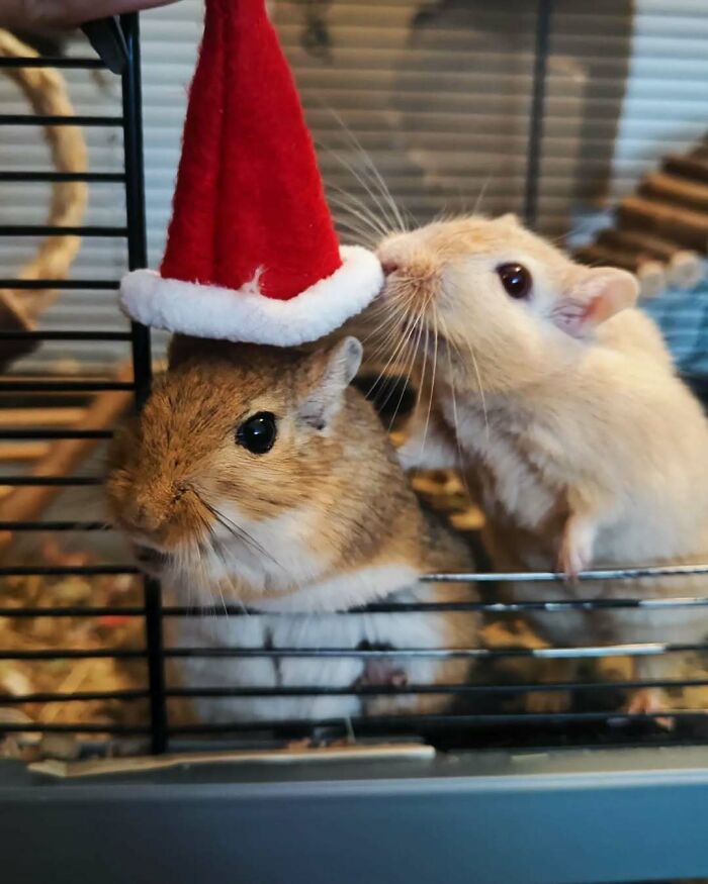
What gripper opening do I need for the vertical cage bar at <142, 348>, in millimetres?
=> 3 mm
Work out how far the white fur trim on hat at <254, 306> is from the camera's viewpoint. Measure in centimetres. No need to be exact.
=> 21 cm
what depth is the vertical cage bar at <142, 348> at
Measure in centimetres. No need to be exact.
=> 23 cm
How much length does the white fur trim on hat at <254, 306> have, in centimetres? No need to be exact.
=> 4 cm
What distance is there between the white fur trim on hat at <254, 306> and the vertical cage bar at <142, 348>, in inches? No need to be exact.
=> 1 in
